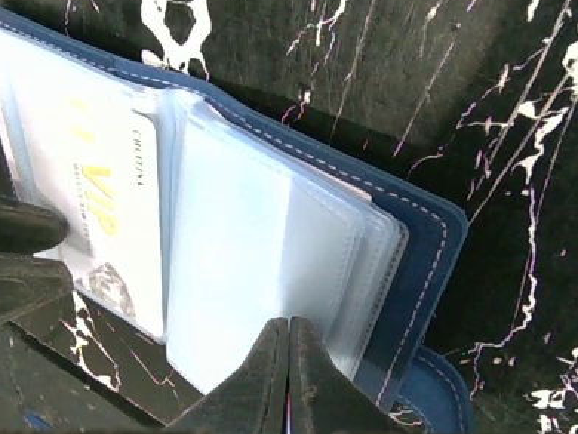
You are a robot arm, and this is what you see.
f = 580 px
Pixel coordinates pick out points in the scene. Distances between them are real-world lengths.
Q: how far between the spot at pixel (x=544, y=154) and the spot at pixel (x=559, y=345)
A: approx. 4.8 cm
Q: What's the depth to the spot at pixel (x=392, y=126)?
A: approx. 13.3 cm
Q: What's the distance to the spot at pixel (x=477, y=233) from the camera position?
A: approx. 13.4 cm
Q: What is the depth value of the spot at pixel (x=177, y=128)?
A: approx. 15.3 cm
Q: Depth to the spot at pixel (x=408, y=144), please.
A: approx. 13.3 cm
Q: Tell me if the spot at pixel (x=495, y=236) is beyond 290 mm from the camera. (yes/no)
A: no
